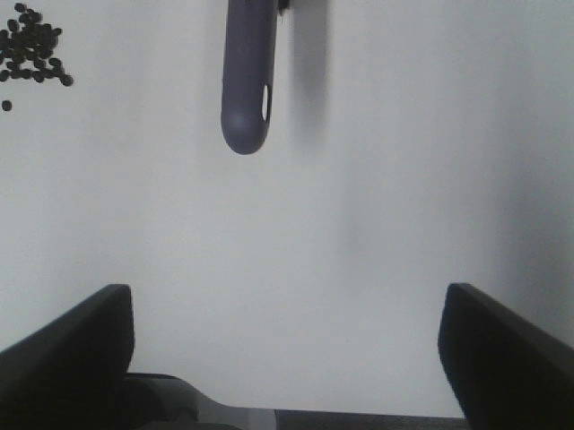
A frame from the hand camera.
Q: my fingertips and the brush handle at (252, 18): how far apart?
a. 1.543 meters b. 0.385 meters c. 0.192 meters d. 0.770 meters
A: c
